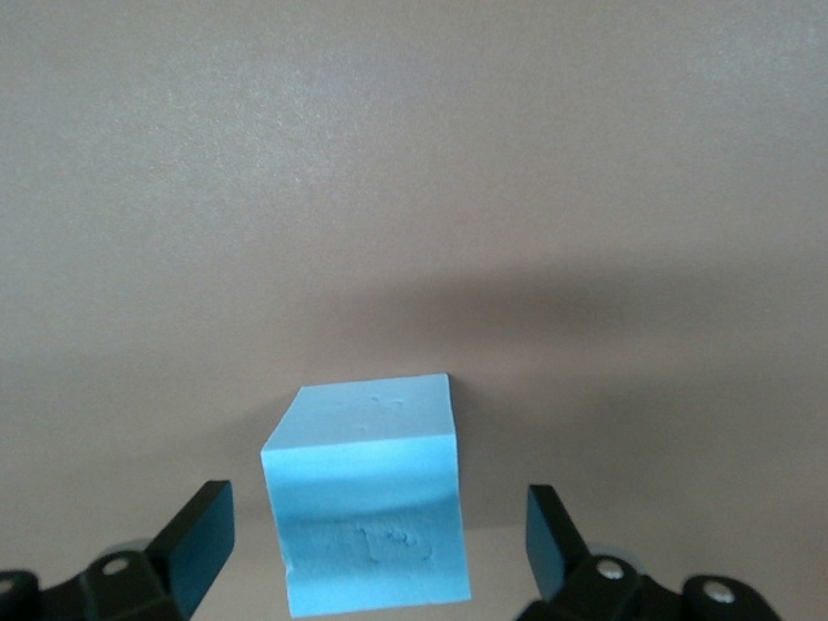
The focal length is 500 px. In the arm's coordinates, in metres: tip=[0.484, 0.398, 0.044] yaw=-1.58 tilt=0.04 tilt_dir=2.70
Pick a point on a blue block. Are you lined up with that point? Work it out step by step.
Blue block: pixel (370, 509)
Spot straight below the gripper: (384, 494)
Error right in the picture ≈ -0.003 m
Error up in the picture ≈ 0.000 m
Picture right, in the arm's axes = (cos(yaw), sin(yaw)) = (cos(-1.58), sin(-1.58)) = (-0.009, -1.000)
Picture up, in the arm's axes = (-sin(yaw), cos(yaw)) = (1.000, -0.009)
Move = error right × picture right + error up × picture up = -0.003 × (-0.009, -1.000) + 0.000 × (1.000, -0.009) = (0.000, 0.003) m
Goal = tip + move = (0.484, 0.398) + (0.000, 0.003) = (0.484, 0.401) m
Length of the move = √(0.000² + 0.003²) = 0.003 m
Lined up (within 0.02 m)? 0.003 < 0.02, so yes
